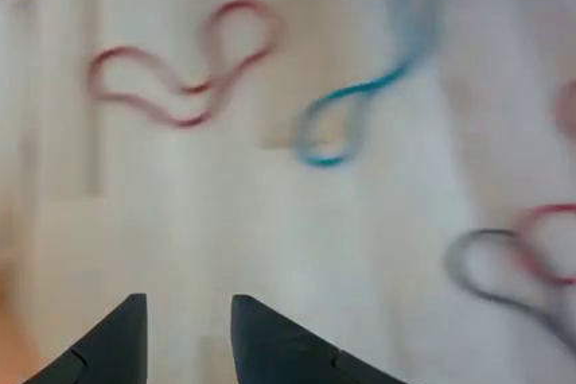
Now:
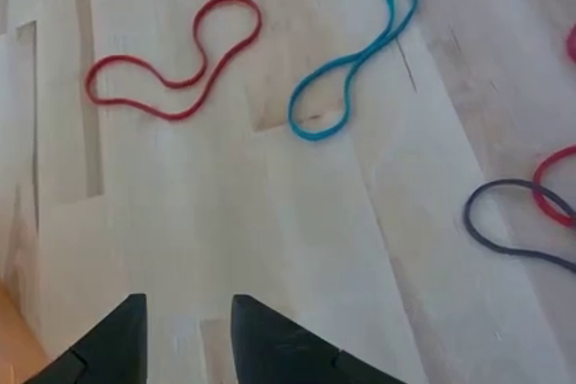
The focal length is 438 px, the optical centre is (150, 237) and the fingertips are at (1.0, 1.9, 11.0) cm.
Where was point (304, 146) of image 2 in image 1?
[310, 170]
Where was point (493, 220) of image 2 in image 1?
[481, 266]
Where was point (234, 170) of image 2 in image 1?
[239, 186]
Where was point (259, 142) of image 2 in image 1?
[265, 160]
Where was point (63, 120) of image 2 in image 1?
[63, 109]
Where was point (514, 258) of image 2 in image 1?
[495, 305]
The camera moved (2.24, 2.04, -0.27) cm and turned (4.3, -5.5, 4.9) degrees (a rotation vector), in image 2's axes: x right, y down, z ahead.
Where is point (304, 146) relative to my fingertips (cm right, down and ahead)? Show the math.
Match in image 1: (310, 170)
Lens distortion: small
Without the rotation = (310, 170) rotated by (-4.3, 5.5, -4.9) degrees = (352, 186)
Disparity in x = 352 - 304 = 48 px
Pixels from centre = 352 - 150 = 202 px
Depth = (focal length * move right - pixels from centre * move ahead) / disparity = (438 * 2.24 - 202 * (-0.27)) / 48 = (981.12 - (-54.54)) / 48 = 1035.66 / 48 = 21.6 cm
Right of the camera = (x - centre x) * depth / focal length = (304 - 150) * 21.6 / 438 = 7.6 cm
Down from the camera = (y - centre y) * depth / focal length = (146 - 237) * 21.6 / 438 = -4.5 cm
From the fingertips = (right, down, depth) - fingertips = (7.6, -4.5, 21.6) - (1.0, 1.9, 11.0) = (6.6, -6.4, 10.6) cm
If I closed now, would that point be between the fingertips? no
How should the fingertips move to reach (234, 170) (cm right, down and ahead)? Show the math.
Match in image 1: (239, 186)
Lens distortion: small
Without the rotation = (239, 186) rotated by (-4.3, 5.5, -4.9) degrees = (280, 209)
Disparity in x = 280 - 234 = 46 px
Pixels from centre = 280 - 150 = 130 px
Depth = (focal length * move right - pixels from centre * move ahead) / disparity = (438 * 2.24 - 130 * (-0.27)) / 46 = (981.12 - (-35.1)) / 46 = 1016.22 / 46 = 22.1 cm
Right of the camera = (x - centre x) * depth / focal length = (234 - 150) * 22.1 / 438 = 4.2 cm
Down from the camera = (y - centre y) * depth / focal length = (170 - 237) * 22.1 / 438 = -3.4 cm
From the fingertips = (right, down, depth) - fingertips = (4.2, -3.4, 22.1) - (1.0, 1.9, 11.0) = (3.2, -5.3, 11.1) cm
If I closed now, would that point be between the fingertips? no
